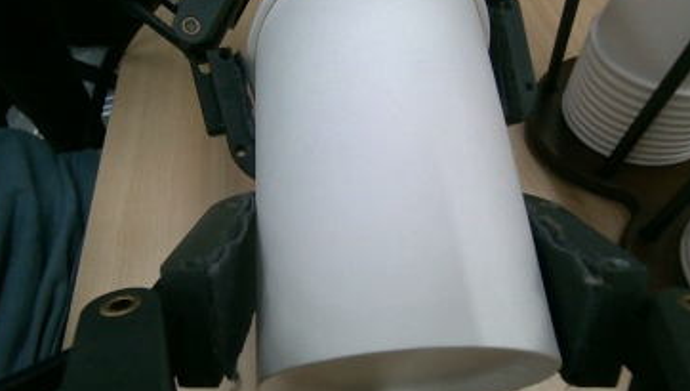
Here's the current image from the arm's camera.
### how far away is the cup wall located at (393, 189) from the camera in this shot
6.7cm

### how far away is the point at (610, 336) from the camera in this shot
6.5cm

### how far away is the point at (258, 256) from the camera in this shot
7.9cm

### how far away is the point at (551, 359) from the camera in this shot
6.6cm

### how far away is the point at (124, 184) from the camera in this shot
26.9cm

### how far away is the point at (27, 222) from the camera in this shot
25.1cm

